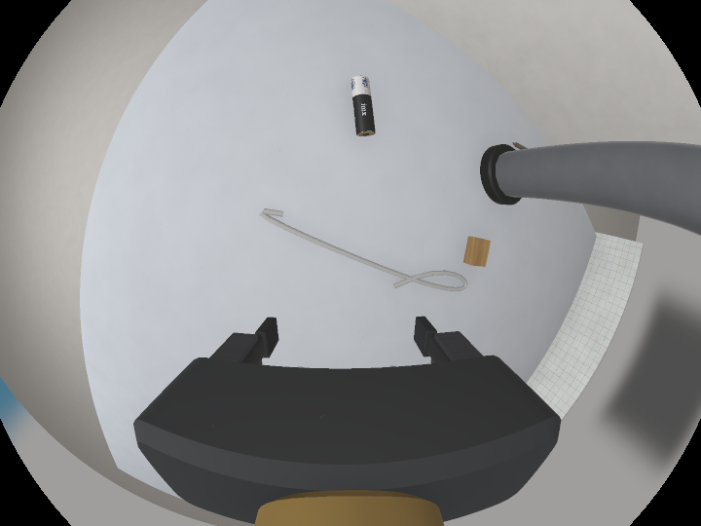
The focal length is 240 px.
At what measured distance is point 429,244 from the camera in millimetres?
290

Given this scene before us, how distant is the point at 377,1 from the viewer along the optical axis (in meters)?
0.19

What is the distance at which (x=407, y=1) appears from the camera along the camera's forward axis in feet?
1.13

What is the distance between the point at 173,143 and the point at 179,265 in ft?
0.47

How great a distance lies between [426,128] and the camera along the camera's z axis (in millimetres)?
253

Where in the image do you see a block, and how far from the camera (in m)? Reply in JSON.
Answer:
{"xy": [476, 251], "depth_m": 0.288}

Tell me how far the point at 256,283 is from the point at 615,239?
80.7 cm

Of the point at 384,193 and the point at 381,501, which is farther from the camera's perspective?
the point at 384,193

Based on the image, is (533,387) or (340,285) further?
(533,387)

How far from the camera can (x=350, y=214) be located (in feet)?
0.86

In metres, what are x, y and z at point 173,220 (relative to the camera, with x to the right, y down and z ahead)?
(-0.203, -0.049, 0.219)

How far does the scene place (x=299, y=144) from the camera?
23.1 cm

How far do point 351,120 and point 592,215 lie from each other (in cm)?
238.4

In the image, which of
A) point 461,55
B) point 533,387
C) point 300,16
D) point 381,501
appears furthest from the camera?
point 533,387

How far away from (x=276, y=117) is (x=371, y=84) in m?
0.12

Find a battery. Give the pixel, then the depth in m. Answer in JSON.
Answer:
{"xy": [362, 106], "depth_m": 0.214}

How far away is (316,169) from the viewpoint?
0.24 m

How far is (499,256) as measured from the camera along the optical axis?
12.69 inches

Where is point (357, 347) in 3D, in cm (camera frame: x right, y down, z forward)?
(1.0, 11.2, 30.5)
